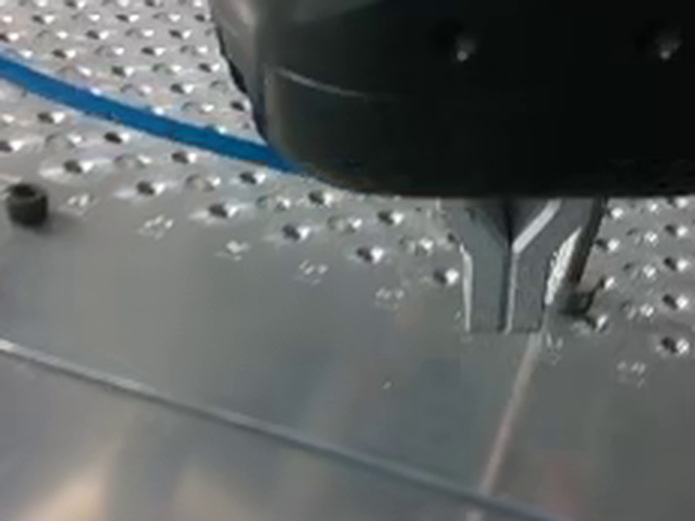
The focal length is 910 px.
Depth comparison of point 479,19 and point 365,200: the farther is point 365,200.
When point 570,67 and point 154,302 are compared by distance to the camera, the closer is point 570,67.
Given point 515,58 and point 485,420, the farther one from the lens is point 485,420.
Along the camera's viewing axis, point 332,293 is 219 mm out.
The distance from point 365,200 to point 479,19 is 181 mm.
